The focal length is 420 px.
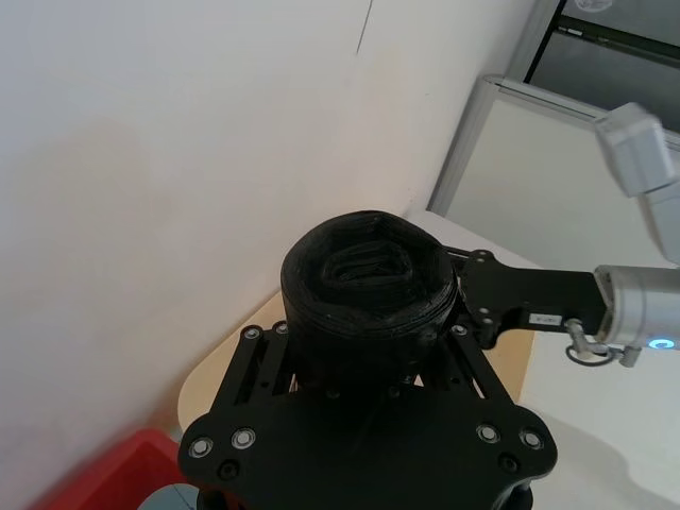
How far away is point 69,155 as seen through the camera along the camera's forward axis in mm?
181

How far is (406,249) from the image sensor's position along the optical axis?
128 millimetres

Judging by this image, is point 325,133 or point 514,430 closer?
point 514,430

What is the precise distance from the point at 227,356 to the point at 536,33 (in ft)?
2.736

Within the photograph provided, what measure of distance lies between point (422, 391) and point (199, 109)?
0.194 m

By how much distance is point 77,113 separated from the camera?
0.175 m

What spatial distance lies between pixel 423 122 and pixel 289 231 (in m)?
0.292

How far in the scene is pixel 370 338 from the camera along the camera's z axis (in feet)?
0.352

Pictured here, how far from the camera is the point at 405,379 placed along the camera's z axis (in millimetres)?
126

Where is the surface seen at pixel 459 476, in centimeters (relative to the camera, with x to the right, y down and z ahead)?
(2.7, 5.0, 9.4)

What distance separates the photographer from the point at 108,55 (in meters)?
0.176

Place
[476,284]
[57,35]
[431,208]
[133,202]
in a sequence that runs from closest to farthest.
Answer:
[57,35] < [133,202] < [476,284] < [431,208]

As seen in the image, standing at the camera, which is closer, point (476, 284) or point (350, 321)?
point (350, 321)

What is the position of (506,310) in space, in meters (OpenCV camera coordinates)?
(0.108, 0.035, 0.269)

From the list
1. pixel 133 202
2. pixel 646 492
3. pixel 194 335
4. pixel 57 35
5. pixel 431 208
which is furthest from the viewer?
pixel 431 208

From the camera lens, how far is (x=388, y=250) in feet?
0.422

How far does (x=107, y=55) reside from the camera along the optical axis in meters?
0.175

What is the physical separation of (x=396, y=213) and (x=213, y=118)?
0.457 m

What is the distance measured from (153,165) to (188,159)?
2.4 cm

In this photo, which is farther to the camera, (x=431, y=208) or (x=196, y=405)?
(x=431, y=208)

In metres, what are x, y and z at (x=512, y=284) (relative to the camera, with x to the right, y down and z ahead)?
(0.118, 0.019, 0.284)

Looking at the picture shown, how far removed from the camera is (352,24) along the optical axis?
1.050 feet

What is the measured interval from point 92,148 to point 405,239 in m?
0.152
